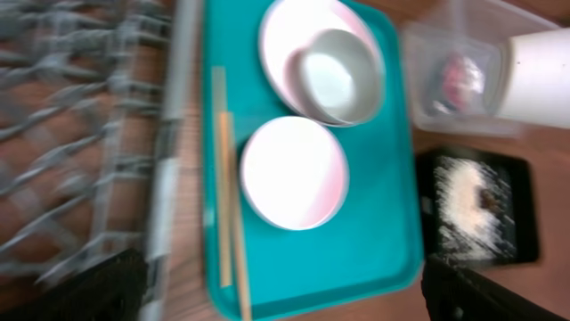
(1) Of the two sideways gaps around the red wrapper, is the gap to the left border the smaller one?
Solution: No.
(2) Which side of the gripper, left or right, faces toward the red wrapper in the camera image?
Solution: Right.
